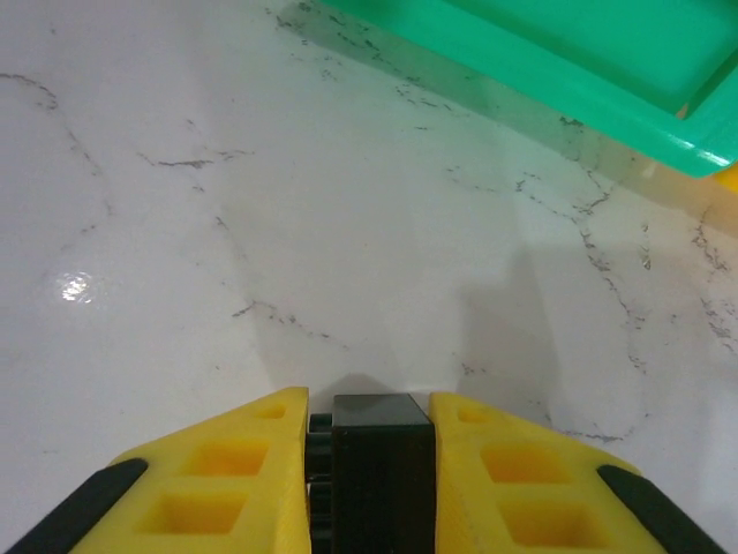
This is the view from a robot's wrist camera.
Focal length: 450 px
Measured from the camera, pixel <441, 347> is 4.6 inches away.
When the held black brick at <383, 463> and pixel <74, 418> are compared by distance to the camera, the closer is the held black brick at <383, 463>.
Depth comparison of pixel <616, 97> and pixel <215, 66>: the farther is pixel <215, 66>.
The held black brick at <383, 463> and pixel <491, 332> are 2.1 inches apart.
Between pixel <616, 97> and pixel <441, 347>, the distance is 2.7 inches.
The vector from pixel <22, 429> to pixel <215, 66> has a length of 3.9 inches.
